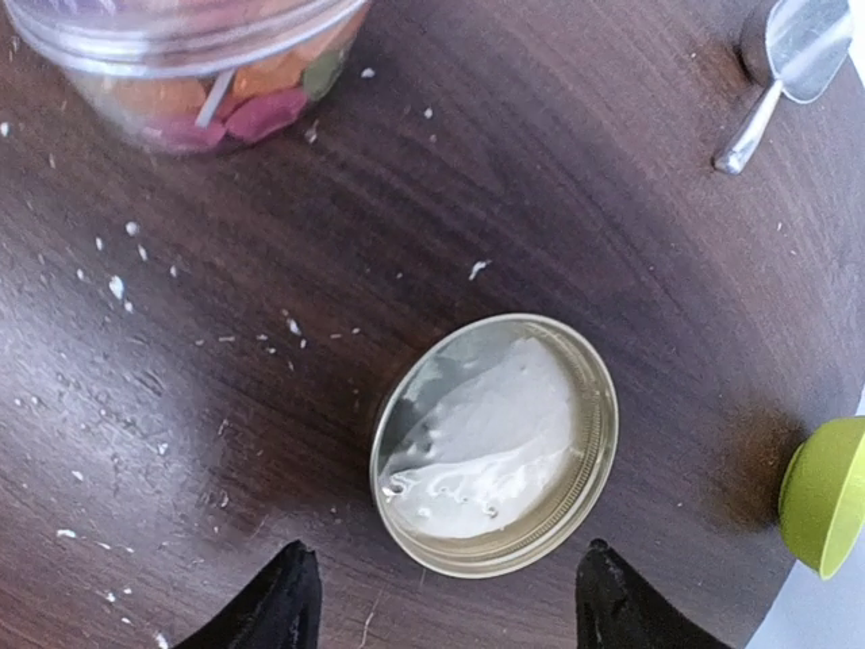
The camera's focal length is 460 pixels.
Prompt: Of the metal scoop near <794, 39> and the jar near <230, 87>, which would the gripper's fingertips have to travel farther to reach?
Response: metal scoop

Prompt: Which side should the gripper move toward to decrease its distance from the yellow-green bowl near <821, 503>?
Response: right

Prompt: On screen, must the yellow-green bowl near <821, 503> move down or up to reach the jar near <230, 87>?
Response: up

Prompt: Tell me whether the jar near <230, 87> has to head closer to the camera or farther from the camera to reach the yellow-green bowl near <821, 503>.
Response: farther

